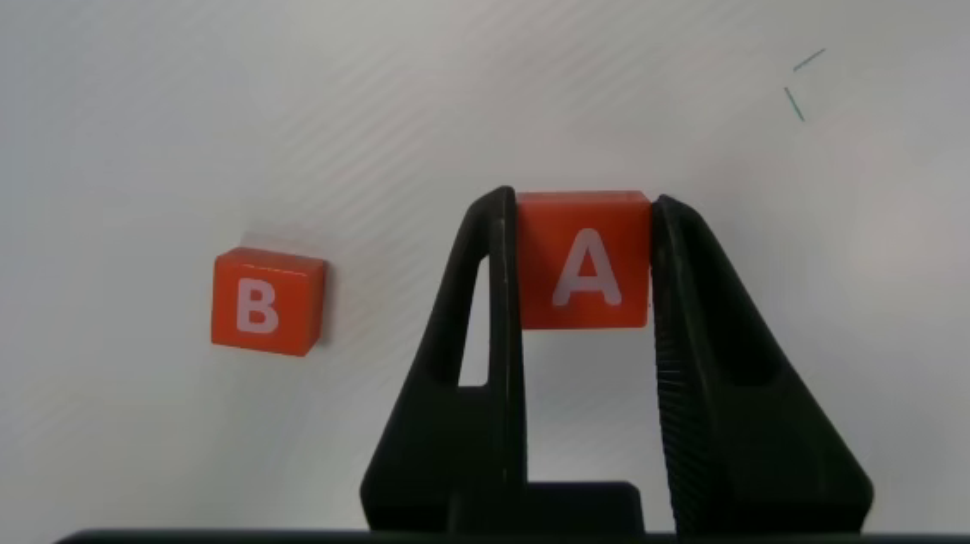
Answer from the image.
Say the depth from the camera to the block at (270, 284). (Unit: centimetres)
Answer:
17.1
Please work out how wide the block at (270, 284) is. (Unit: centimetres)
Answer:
3.3
